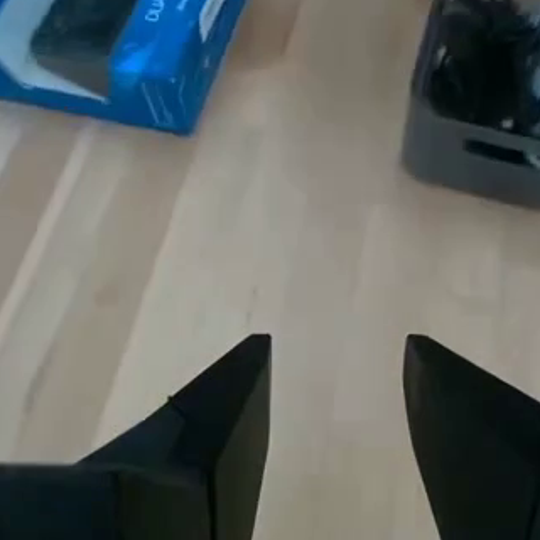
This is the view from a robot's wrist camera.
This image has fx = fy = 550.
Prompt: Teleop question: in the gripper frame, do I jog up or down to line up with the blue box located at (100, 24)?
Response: up

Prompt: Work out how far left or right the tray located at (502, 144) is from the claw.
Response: 12.1cm right

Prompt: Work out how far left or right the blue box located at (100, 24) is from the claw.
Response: 14.8cm left

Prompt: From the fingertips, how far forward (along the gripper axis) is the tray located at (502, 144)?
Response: 24.2cm

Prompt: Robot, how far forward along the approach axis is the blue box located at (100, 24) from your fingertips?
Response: 34.4cm

